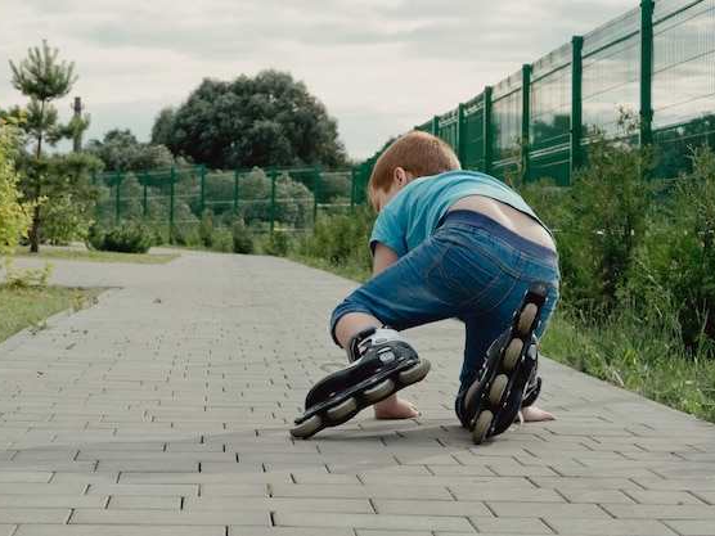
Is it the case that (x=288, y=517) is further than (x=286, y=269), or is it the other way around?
(x=286, y=269)

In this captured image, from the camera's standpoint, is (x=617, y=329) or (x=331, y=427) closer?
(x=331, y=427)

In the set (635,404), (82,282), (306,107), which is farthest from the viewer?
(306,107)

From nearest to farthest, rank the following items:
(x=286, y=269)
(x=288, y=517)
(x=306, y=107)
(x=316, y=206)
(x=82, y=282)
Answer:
1. (x=288, y=517)
2. (x=82, y=282)
3. (x=286, y=269)
4. (x=316, y=206)
5. (x=306, y=107)

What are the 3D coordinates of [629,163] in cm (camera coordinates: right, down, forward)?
(213, -81, 927)

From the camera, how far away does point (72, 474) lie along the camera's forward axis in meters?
4.12

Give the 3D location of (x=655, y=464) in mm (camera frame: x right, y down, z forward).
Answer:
(1127, 745, 4487)

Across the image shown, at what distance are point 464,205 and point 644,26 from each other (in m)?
6.22

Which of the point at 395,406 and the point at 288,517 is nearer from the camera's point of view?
the point at 288,517

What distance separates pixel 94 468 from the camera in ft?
13.9

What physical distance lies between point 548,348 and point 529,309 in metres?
4.10

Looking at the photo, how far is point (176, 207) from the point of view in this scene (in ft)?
133

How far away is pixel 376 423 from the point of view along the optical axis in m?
5.40

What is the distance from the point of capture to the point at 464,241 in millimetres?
4699

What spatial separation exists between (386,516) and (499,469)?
839mm

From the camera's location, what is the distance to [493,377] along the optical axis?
15.2ft

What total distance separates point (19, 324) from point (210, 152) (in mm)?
57451

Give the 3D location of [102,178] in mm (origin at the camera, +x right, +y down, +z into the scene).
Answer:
(-9437, -3328, 43638)

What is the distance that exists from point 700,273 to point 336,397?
3939 mm

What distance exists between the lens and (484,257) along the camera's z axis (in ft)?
15.4

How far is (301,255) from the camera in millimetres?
29255

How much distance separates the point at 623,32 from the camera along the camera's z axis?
36.2 feet

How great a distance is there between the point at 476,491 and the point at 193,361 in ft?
13.5
